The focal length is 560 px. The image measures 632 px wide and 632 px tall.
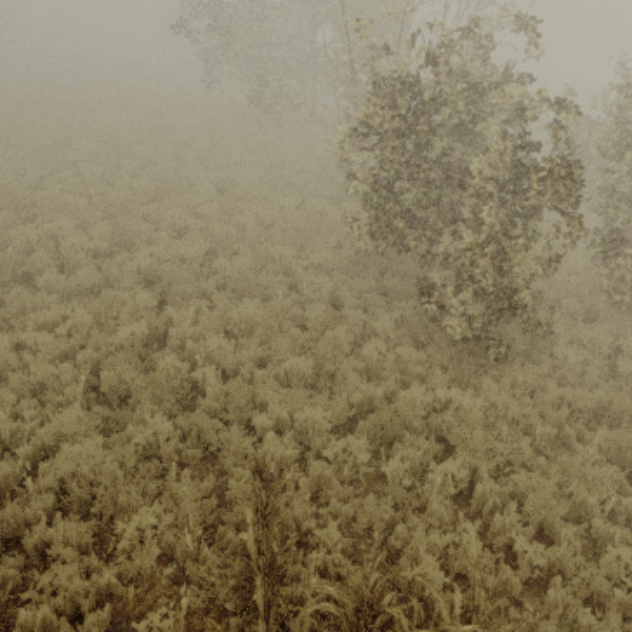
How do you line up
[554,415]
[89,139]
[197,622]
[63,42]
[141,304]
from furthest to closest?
[63,42] > [89,139] > [141,304] > [554,415] > [197,622]

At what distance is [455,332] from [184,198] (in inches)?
361

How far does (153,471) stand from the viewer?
22.0 feet

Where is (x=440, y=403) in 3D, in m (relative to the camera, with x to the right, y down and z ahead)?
(1.85, 1.24, 8.31)

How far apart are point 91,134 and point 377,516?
63.0ft

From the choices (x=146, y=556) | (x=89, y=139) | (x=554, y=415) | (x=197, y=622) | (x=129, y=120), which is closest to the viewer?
(x=197, y=622)

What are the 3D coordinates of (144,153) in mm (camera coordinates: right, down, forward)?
(-5487, -5311, 17788)

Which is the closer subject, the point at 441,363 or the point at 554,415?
the point at 554,415

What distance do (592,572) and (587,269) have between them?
8246 mm

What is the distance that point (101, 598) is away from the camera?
5.77 meters

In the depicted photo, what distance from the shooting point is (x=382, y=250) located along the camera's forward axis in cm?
1030

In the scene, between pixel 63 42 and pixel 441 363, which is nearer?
pixel 441 363

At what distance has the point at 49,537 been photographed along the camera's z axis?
240 inches

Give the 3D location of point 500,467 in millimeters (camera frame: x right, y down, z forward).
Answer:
(2287, 1819, 6988)

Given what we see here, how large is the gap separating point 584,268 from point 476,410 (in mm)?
6970

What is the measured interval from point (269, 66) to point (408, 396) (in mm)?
18363

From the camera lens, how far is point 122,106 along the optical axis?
24870mm

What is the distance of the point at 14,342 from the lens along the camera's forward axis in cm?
887

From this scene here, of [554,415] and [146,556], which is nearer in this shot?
[146,556]

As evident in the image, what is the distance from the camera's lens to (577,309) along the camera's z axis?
10.8m

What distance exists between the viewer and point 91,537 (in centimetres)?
634

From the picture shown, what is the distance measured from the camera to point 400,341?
916 cm
